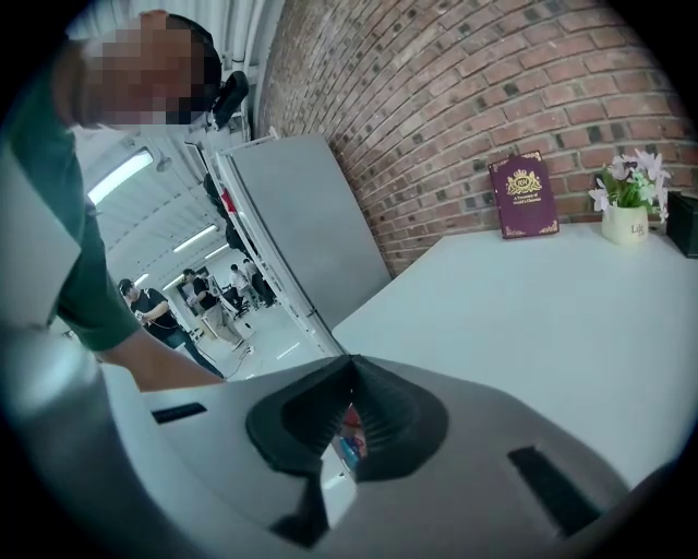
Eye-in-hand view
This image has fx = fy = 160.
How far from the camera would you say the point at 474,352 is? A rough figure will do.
8 in.

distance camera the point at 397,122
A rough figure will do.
20 in.

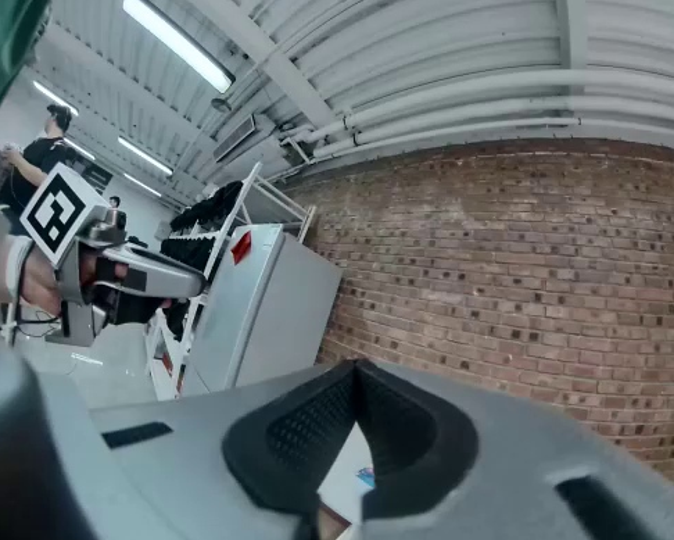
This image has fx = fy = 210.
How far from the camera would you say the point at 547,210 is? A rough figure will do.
29 in.

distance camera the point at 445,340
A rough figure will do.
36 in.

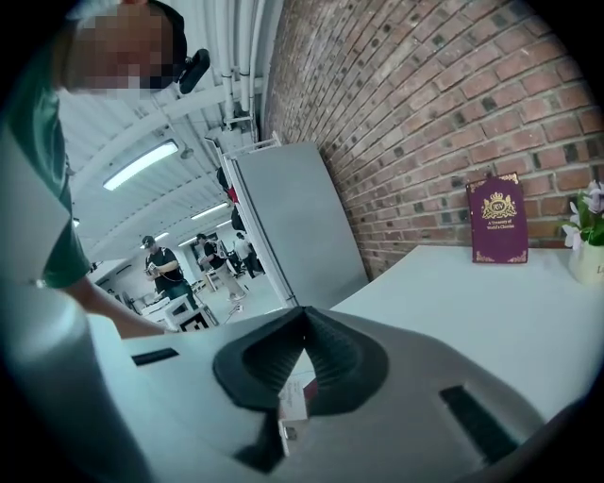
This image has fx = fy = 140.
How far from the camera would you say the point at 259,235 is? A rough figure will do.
28 in.

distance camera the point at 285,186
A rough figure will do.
30 in.

